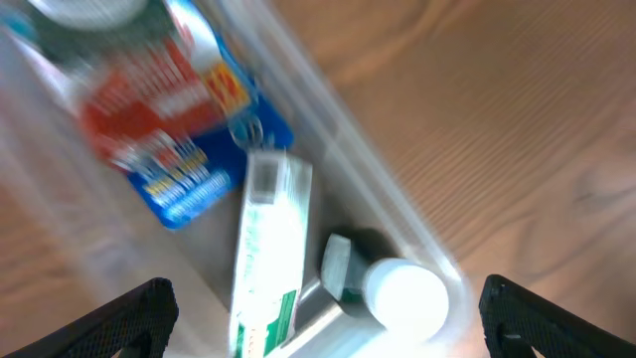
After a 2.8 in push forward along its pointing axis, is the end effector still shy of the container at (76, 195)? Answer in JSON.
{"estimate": true}
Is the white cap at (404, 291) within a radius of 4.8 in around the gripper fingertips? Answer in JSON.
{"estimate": true}
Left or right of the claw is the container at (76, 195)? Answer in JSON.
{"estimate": "left"}
